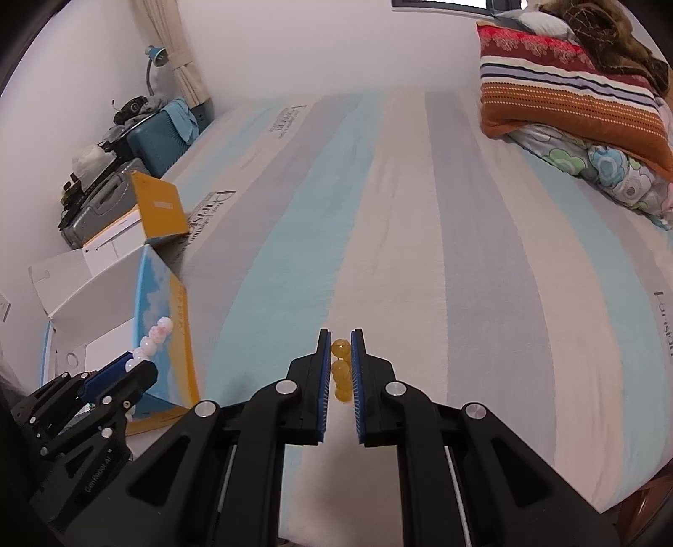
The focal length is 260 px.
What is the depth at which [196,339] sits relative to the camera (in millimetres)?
327

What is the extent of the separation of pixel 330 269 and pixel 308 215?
14.6cm

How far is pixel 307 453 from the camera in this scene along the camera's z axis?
22.4cm

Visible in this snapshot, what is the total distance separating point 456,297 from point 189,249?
1.602 feet

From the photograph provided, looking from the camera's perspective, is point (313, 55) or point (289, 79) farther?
point (289, 79)

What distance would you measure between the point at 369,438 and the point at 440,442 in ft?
0.068

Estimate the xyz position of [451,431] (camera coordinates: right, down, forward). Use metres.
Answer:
(0.032, 0.046, 0.061)

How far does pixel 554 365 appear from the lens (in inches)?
8.91

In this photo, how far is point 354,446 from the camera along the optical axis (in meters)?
0.224

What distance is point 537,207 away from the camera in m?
0.408

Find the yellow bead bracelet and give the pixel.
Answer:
[341,370]

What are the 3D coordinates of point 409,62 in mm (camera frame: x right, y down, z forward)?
(268, -859, 763)

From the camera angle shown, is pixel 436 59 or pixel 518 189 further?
pixel 436 59

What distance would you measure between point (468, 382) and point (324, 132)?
2.518ft

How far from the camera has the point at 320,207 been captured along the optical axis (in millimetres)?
478

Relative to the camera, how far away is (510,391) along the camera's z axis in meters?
0.225

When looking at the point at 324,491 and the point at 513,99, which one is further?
the point at 513,99

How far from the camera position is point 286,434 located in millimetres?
63
